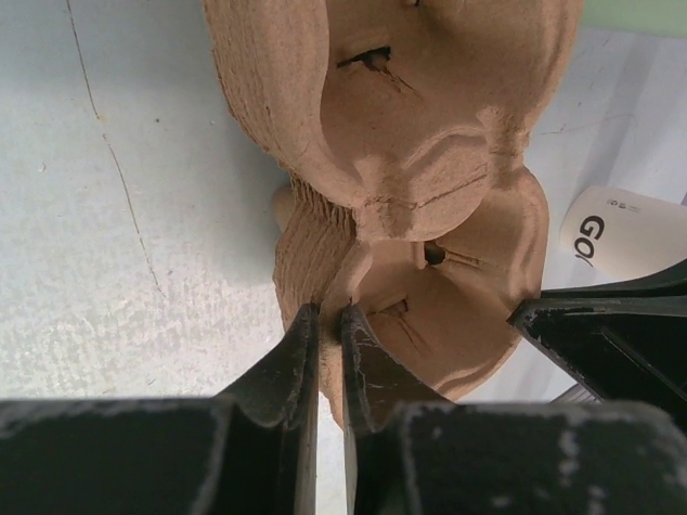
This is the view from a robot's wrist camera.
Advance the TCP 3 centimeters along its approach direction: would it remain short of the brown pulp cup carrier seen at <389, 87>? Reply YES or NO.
YES
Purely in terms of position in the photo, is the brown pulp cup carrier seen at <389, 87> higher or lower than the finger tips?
higher
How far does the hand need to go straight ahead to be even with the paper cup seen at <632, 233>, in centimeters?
15.8 centimeters
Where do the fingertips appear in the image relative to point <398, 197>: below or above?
below
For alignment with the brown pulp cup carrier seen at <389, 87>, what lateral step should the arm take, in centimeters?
1.8 centimeters to the right
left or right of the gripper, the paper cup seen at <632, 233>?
right
